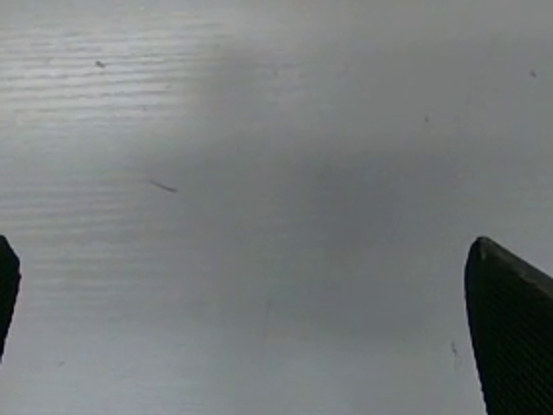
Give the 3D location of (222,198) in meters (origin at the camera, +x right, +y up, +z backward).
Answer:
(-0.023, 0.004, -0.331)

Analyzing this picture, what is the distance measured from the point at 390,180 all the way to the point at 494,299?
0.685 feet

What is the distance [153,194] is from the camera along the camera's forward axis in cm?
32.9

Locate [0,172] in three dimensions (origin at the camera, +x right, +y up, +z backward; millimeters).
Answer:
(-115, 15, -323)

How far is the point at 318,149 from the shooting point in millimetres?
331

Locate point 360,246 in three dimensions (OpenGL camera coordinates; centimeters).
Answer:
(3.6, -1.6, -33.8)

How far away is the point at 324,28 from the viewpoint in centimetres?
32.3

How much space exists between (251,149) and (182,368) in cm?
10.0

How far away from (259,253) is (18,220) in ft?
0.337

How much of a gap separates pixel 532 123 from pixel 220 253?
0.146 m

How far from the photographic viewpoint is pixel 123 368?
0.339 metres

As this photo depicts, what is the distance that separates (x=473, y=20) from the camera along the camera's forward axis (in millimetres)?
327

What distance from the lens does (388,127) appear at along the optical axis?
331 mm

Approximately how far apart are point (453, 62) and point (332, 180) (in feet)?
0.237

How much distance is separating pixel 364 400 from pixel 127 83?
0.564 ft

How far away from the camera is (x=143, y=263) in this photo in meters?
0.332

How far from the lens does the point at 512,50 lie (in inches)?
13.01

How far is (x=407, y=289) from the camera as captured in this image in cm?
34.3
